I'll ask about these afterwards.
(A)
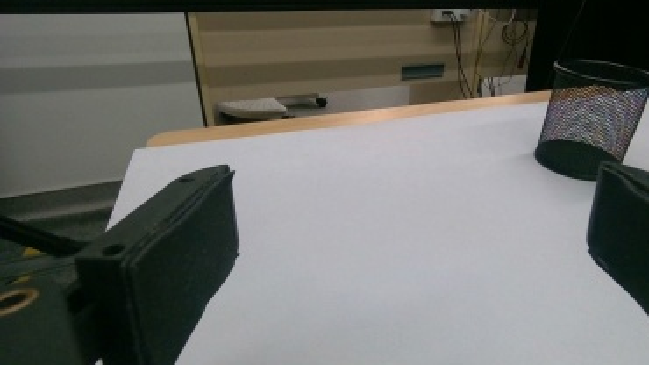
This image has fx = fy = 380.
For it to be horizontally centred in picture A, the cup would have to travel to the left.
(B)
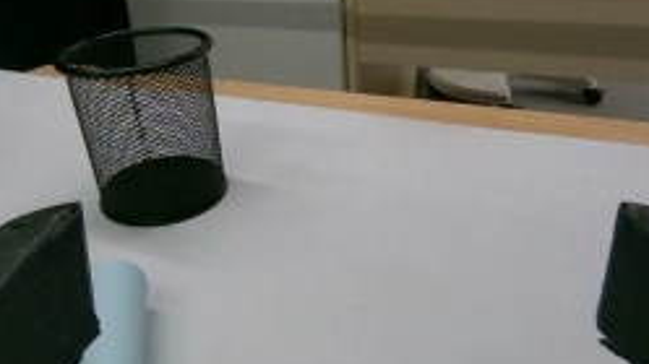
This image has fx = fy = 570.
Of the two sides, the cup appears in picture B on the left.
